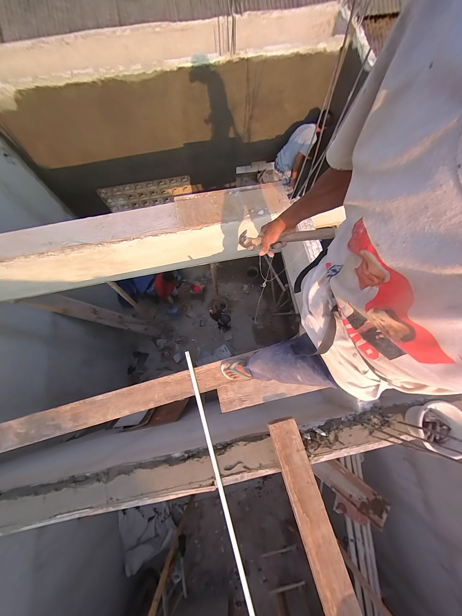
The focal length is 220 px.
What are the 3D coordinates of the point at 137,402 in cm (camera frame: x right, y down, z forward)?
(-53.0, 53.7, 126.9)

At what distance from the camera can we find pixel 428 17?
16.8 centimetres

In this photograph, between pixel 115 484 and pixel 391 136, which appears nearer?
pixel 391 136

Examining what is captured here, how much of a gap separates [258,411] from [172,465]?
118.8 centimetres

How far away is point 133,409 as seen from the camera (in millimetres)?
1265

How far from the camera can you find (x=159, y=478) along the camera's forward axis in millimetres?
1191

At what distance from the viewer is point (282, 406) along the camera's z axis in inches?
88.10

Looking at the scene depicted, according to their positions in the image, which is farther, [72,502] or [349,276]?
[72,502]

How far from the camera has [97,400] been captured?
4.128 ft

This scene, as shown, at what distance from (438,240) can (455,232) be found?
14 mm

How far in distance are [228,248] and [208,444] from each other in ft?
5.089

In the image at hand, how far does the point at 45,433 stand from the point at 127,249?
1.312m

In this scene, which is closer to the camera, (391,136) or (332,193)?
(391,136)

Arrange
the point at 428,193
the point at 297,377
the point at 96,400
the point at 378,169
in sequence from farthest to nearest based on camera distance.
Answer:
1. the point at 96,400
2. the point at 297,377
3. the point at 378,169
4. the point at 428,193

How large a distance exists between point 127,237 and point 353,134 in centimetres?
176.5

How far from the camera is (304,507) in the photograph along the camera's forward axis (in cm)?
105.2

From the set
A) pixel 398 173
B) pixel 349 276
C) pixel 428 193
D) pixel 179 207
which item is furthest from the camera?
pixel 179 207

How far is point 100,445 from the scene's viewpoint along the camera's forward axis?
220.3 cm

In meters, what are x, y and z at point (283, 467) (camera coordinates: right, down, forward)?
(0.265, 0.795, 1.121)

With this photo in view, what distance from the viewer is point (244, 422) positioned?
2.164 m

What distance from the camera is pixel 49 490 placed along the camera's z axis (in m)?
1.190

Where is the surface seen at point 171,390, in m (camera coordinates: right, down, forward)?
(-0.341, 0.470, 1.283)

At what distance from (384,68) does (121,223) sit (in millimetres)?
1919
